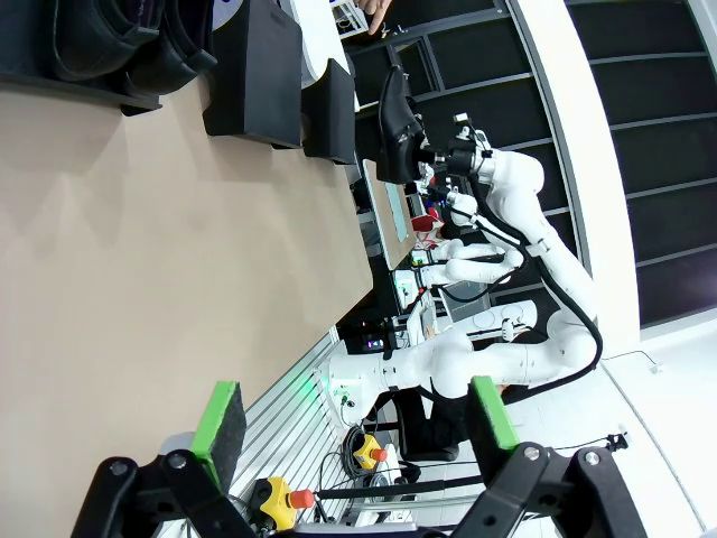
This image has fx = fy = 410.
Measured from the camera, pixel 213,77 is 528 millimetres away.
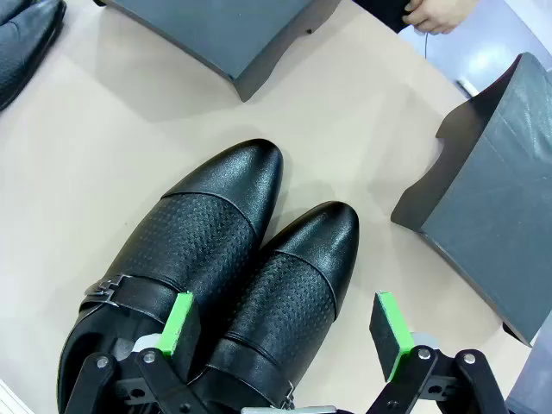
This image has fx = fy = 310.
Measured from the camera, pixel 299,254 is 214 millimetres away.
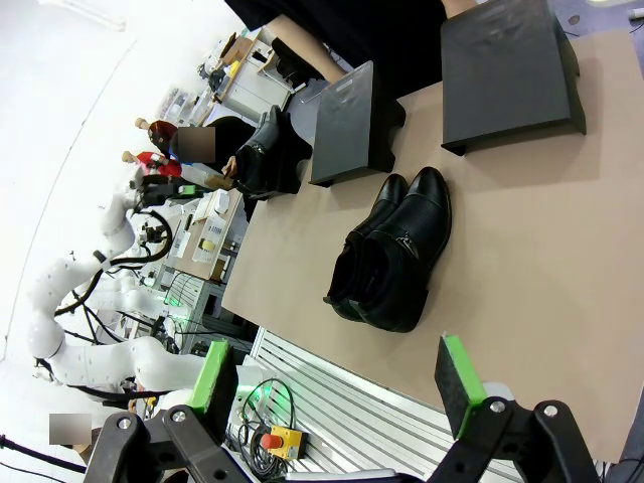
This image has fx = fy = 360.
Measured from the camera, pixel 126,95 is 4330 millimetres away.
